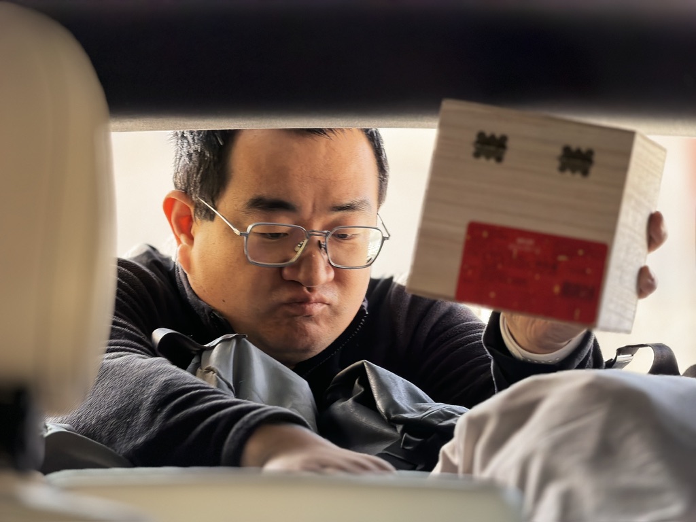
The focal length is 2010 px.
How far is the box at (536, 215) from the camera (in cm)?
162.4
